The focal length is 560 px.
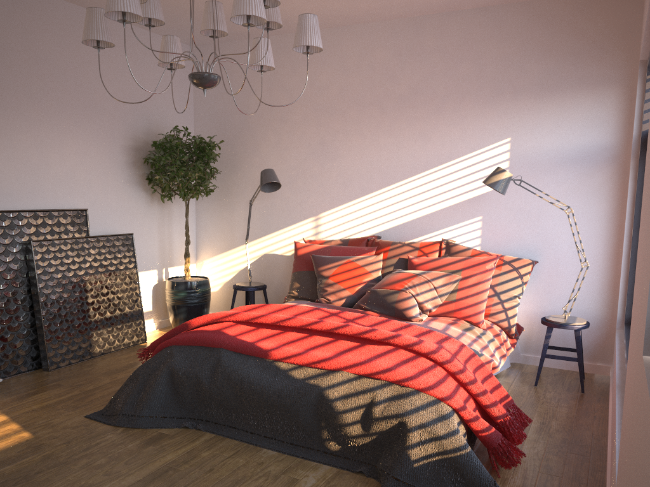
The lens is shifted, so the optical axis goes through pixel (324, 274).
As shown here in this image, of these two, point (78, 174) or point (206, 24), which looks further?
point (78, 174)

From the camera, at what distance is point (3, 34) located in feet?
13.5

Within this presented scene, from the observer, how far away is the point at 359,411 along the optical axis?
2869mm

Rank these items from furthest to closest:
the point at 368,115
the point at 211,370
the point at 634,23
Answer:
the point at 368,115, the point at 634,23, the point at 211,370

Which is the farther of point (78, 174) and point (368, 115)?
point (368, 115)

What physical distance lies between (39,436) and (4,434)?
0.22m

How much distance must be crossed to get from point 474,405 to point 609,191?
2.37 metres

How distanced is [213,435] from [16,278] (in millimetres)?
2156

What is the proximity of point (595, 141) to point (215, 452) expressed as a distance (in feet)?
11.6

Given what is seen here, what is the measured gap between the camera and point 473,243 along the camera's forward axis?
481 cm

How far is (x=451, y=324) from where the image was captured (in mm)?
3953

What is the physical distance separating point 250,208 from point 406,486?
3.47m

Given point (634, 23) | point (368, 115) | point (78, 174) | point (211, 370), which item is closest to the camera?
point (211, 370)

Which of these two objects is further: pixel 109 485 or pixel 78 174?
pixel 78 174

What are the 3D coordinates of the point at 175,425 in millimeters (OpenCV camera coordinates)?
(-890, 898, 3345)

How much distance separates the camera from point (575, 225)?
4062 millimetres

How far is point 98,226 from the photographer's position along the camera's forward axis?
500 centimetres

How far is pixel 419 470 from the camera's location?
261 cm

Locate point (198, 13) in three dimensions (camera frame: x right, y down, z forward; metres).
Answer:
(-1.09, -2.24, 4.82)

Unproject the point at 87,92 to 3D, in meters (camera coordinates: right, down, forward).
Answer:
(-2.03, -1.55, 4.80)

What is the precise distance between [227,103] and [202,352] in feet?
10.8

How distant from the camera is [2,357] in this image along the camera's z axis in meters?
4.15

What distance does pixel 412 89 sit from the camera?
490 centimetres
